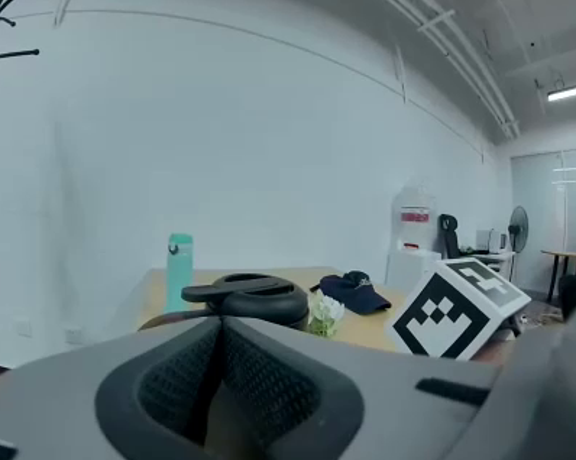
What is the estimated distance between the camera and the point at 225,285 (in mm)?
188

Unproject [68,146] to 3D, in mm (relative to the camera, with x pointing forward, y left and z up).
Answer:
(632, 978, 378)

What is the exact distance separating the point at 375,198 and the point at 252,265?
110.1 cm

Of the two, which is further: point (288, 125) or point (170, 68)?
point (288, 125)

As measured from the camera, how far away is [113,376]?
0.046 meters

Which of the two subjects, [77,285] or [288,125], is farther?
[288,125]

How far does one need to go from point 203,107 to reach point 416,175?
1999mm

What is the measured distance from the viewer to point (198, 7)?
881 millimetres

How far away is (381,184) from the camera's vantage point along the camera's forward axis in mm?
1765

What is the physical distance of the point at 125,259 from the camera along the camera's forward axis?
83.7 cm

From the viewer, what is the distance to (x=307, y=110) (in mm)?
1332

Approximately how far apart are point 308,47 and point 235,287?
1.781 metres

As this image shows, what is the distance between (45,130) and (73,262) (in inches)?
26.36

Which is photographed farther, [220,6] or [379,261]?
[379,261]

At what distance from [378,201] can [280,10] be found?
160.7 centimetres

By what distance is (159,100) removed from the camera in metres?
0.850

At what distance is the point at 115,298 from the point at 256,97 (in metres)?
1.335

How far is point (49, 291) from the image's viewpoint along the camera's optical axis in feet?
2.083

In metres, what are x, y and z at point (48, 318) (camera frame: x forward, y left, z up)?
(0.630, 1.106, -0.491)

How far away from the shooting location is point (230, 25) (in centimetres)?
100.2

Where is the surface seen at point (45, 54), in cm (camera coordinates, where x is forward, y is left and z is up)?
(45.7, 117.0, 92.1)

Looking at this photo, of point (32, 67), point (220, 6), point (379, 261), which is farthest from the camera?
point (379, 261)

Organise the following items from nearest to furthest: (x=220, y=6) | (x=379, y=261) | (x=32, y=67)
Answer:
1. (x=32, y=67)
2. (x=220, y=6)
3. (x=379, y=261)
